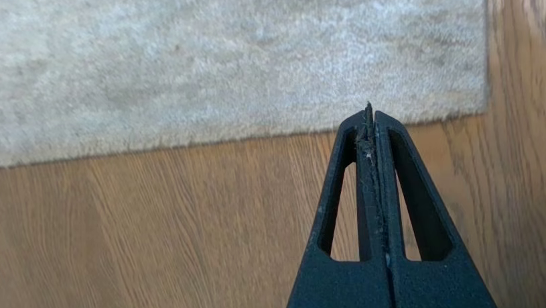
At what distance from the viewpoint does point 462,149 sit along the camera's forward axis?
1.597 ft

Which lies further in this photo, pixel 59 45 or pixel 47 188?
pixel 47 188

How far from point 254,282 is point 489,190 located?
1.065 feet

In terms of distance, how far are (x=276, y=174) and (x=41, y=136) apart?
11.41 inches

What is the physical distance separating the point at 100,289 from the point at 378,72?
0.477 meters

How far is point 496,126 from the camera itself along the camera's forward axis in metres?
0.472

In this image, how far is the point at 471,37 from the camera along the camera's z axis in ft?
1.431

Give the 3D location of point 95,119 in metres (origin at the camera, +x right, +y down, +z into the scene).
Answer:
(-0.209, -0.041, 0.549)

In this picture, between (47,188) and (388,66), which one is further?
(47,188)

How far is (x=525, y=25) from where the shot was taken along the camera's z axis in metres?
0.436

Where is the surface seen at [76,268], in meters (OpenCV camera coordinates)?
(-0.265, 0.157, 0.632)

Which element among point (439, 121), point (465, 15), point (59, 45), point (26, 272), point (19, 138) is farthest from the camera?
point (26, 272)

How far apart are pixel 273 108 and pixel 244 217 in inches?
5.86

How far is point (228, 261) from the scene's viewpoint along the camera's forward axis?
0.583m

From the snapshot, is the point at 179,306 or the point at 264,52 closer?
the point at 264,52

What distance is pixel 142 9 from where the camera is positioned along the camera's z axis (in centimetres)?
50.0

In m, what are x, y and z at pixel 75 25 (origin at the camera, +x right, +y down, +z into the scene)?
(-0.220, -0.145, 0.520)

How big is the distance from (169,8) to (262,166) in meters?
0.206

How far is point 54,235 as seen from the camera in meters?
0.623

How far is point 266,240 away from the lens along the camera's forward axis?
0.564 m

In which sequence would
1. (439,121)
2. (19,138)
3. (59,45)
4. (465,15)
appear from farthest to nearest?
1. (19,138)
2. (59,45)
3. (439,121)
4. (465,15)

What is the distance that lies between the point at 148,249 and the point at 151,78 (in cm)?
22.8

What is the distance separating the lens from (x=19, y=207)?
0.620 m
